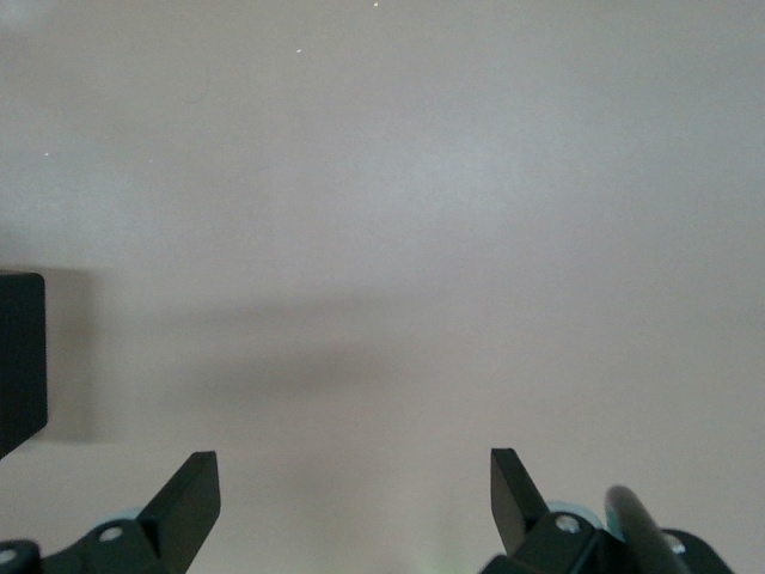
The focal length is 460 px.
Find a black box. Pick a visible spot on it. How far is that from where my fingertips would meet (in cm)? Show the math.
Where the fingertips would meet: at (355, 457), depth: about 16.4 cm
Black box: at (22, 289), depth: about 57.5 cm
Forward = object depth - fingertip depth = 57.5 - 16.4 = 41.1 cm
Right of the fingertips: about -44.6 cm
Down from the fingertips: about -5.8 cm
Straight-line distance = sqrt(forward^2 + right^2 + down^2) = sqrt(41.1^2 + (-44.6)^2 + (-5.8)^2) = 60.9 cm
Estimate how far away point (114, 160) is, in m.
0.605
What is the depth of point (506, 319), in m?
0.632
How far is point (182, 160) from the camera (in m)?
0.605
